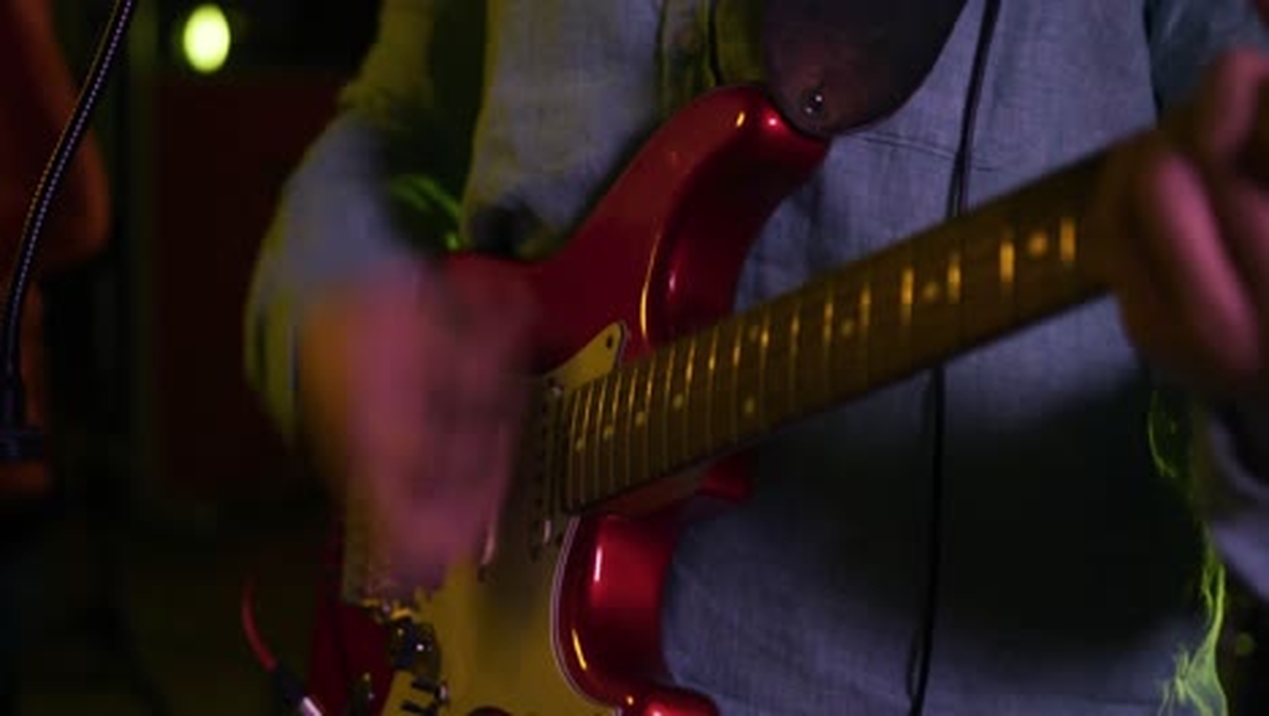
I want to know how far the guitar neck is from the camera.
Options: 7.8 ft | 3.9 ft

3.9 ft

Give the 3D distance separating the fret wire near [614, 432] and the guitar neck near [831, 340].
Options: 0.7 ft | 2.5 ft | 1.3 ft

0.7 ft

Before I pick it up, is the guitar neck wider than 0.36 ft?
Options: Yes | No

No

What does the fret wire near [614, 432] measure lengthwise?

0.2 ft

